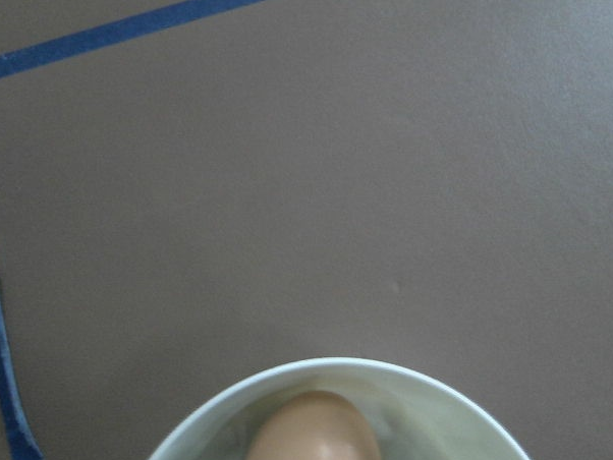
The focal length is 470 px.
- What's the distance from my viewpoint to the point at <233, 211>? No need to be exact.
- Roughly 18 cm.
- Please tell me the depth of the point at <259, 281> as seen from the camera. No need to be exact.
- Roughly 18 cm.
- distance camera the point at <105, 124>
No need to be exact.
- Roughly 19 cm.
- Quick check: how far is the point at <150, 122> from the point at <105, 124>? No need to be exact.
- Roughly 2 cm.
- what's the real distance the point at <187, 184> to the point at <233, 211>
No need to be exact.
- Roughly 2 cm.
